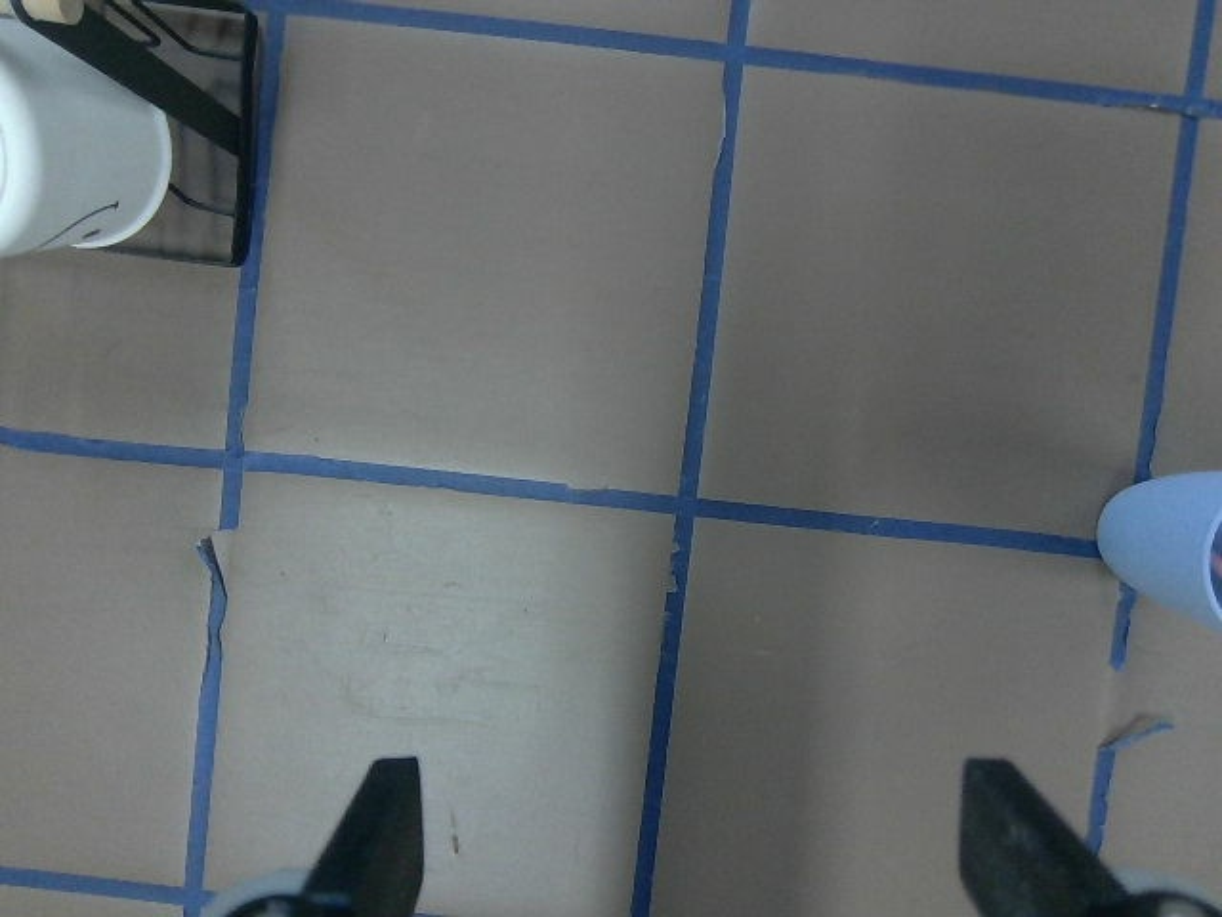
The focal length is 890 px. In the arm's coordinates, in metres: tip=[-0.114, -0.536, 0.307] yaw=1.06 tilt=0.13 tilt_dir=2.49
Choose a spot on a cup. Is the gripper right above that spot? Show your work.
Cup: at (1159, 524)
Going straight down, the gripper lands at: (634, 577)
Error right in the picture ≈ 0.242 m
Error up in the picture ≈ 0.028 m
Picture right, in the arm's axes = (cos(yaw), sin(yaw)) = (cos(1.06), sin(1.06)) = (0.489, 0.872)
Picture up, in the arm's axes = (-sin(yaw), cos(yaw)) = (-0.872, 0.489)
Move = error right × picture right + error up × picture up = 0.242 × (0.489, 0.872) + 0.028 × (-0.872, 0.489) = (0.094, 0.225) m
Target = tip + move = (-0.114, -0.536) + (0.094, 0.225) = (-0.020, -0.311) m
Length of the move = √(0.094² + 0.225²) = 0.244 m
Lined up (within 0.02 m)? 0.244 ≥ 0.02, so no
